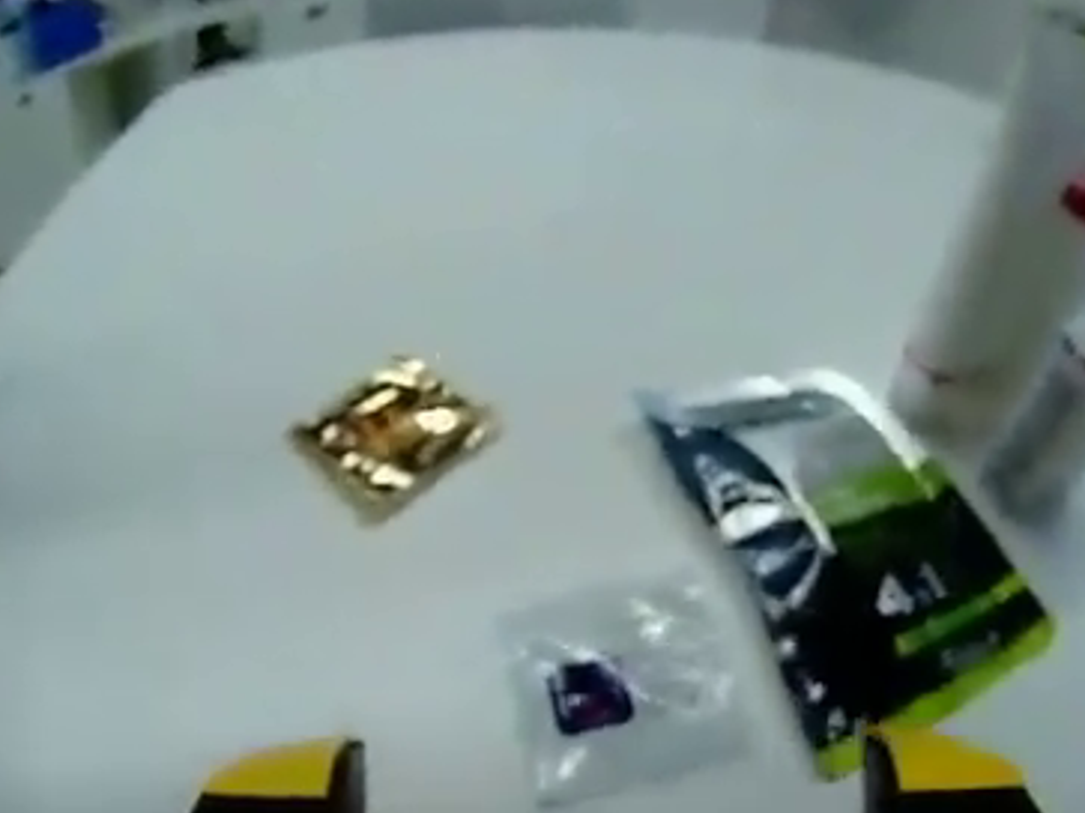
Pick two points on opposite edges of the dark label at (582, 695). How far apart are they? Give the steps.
Actual size ≈ 2.3 cm
Opposite edges: (549, 703), (625, 685)
Size in pixels = √((625 - 549)² + (703 - 685)²) = 78 px
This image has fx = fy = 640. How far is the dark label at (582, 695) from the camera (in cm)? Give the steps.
Depth = focal length × actual size / size in pixels = 640 × 2.3 / 78 = 18.9 cm
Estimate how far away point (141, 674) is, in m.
0.163
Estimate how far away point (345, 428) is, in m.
0.239
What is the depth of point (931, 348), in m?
0.235
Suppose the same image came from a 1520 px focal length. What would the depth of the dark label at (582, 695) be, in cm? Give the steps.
Depth = focal length × actual size / size in pixels = 1520 × 2.3 / 78 = 44.8 cm
